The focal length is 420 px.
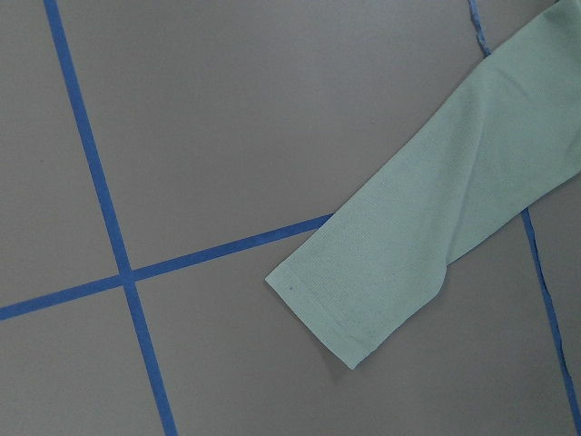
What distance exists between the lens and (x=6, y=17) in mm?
348

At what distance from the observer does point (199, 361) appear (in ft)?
1.215

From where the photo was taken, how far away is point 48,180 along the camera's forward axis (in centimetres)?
35.0

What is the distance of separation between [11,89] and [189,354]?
0.268 meters

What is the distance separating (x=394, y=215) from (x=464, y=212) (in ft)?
0.251

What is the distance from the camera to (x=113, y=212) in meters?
0.360

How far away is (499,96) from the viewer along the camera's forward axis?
1.453 feet

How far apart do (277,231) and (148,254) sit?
115mm

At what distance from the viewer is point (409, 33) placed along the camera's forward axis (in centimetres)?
42.6

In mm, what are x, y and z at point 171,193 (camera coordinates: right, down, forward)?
(-105, -23, 371)

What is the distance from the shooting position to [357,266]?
0.402 meters

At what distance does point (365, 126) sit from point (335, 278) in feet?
0.492

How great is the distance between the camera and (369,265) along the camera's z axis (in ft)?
1.325

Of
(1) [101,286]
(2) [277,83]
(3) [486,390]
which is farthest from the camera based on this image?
(3) [486,390]

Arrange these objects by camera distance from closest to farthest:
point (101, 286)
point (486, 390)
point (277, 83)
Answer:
point (101, 286) < point (277, 83) < point (486, 390)

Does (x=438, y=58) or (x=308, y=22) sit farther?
(x=438, y=58)

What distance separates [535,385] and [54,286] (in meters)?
0.476

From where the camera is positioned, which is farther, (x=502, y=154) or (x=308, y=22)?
(x=502, y=154)

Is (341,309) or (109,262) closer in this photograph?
(109,262)

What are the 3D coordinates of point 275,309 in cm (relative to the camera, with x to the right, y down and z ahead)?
(-1.4, 8.1, 38.7)

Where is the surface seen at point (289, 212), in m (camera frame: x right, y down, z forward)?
(-0.002, -0.008, 0.393)

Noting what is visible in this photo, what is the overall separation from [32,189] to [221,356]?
0.696ft

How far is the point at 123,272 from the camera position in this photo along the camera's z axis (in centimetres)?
36.0
